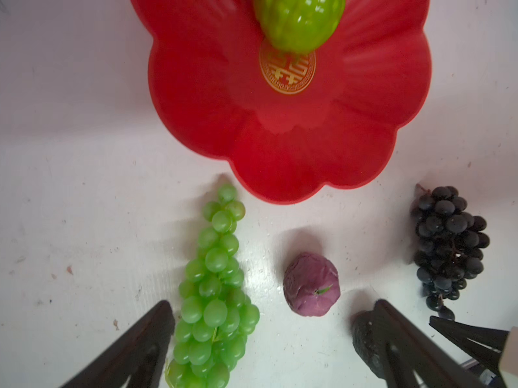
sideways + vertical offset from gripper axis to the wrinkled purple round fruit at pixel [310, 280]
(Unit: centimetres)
right by 3.8, down by 7.7
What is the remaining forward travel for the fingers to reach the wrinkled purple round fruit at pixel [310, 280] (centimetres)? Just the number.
8.7
